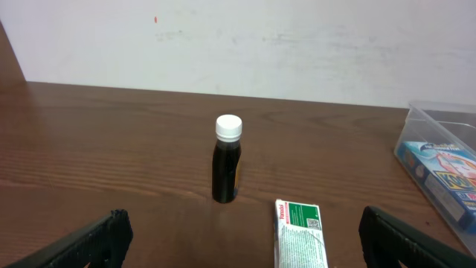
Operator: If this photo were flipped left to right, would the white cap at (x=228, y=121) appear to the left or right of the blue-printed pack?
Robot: right
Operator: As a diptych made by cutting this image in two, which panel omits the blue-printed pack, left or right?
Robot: left
